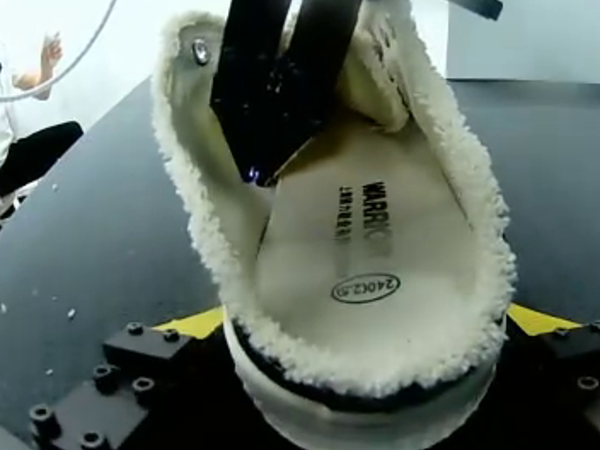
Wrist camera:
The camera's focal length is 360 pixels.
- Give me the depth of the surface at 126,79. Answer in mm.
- 1354 mm
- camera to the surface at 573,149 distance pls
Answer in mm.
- 189 mm
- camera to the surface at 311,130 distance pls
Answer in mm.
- 126 mm
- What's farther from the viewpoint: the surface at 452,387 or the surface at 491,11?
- the surface at 491,11
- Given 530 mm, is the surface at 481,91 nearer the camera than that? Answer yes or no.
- yes
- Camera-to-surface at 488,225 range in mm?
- 77 mm
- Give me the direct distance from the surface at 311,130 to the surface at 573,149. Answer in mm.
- 192 mm
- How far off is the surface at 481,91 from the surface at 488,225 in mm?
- 284 mm
